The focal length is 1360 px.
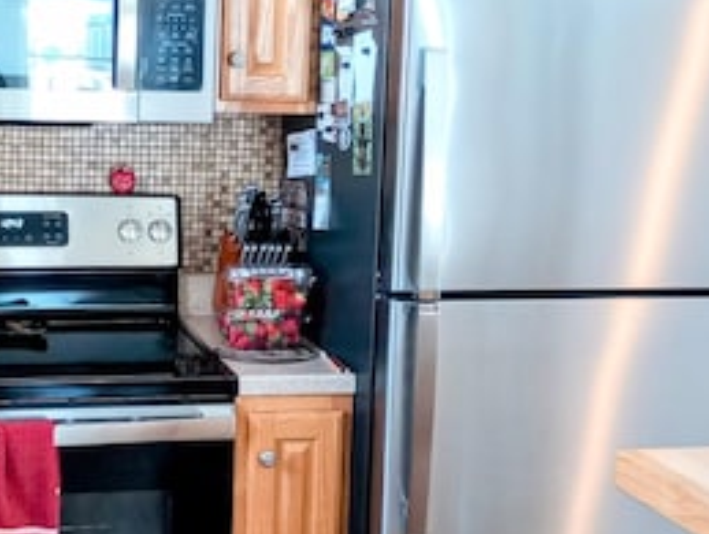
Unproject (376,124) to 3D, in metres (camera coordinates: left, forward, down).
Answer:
(-0.04, 2.40, -0.25)

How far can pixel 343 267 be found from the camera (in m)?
2.59

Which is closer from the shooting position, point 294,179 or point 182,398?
point 182,398

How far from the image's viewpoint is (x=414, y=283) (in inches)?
93.0

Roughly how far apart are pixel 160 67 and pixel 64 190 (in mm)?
483

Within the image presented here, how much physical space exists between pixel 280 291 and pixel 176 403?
36 cm

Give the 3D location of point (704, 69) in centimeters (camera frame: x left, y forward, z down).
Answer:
(-61, 248, -35)

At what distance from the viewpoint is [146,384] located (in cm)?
239

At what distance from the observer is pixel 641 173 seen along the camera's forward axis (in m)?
2.47

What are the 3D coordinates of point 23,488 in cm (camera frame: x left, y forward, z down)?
(56, 225, 37)

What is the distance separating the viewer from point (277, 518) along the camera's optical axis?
2.50 meters

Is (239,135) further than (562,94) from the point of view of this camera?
Yes

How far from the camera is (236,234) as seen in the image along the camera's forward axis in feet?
9.59

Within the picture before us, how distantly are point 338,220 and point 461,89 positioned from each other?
1.35 feet

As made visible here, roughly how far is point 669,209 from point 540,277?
269 millimetres

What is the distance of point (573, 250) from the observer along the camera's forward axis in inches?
96.5

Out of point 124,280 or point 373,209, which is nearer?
point 373,209

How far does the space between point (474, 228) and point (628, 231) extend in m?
0.29

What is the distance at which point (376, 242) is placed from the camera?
2400 millimetres

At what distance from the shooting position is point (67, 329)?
2777 mm

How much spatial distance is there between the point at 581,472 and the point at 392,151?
2.23ft
